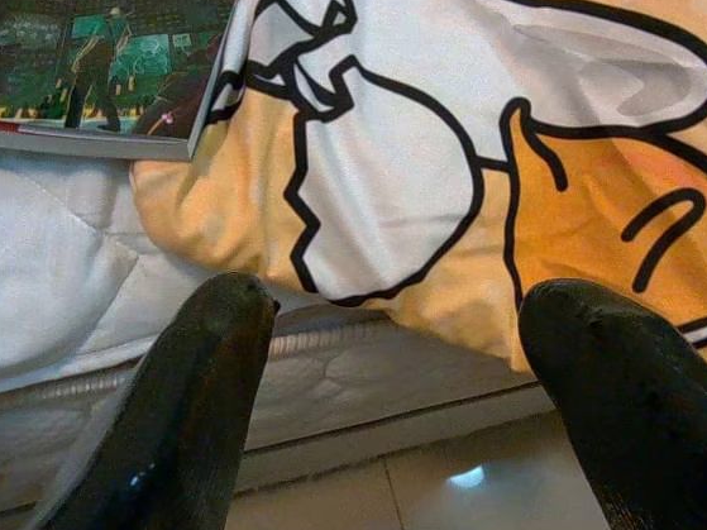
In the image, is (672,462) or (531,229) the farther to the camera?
(531,229)

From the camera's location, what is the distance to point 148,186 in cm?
22.7

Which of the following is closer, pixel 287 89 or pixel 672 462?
pixel 672 462

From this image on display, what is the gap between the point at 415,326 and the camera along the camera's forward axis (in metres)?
0.26

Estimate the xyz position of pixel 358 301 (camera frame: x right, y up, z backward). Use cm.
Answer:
(0.3, -1.7, -24.3)

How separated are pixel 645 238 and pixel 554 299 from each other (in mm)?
167

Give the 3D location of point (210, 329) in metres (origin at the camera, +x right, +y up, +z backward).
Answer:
(-0.021, -0.009, -0.075)

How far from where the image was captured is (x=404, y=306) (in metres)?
0.24

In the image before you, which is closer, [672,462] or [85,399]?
[672,462]

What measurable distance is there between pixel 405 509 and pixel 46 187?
626mm

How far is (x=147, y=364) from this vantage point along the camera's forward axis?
0.07 meters

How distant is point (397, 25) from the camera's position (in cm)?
25.4

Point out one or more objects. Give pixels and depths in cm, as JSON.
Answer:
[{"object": "blanket", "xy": [462, 181], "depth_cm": 23.7}]

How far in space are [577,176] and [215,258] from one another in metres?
0.17

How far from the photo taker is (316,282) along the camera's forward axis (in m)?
0.23

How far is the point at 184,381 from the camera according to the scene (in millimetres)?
65

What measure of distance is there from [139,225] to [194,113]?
0.06 m

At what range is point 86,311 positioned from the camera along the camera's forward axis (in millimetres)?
236
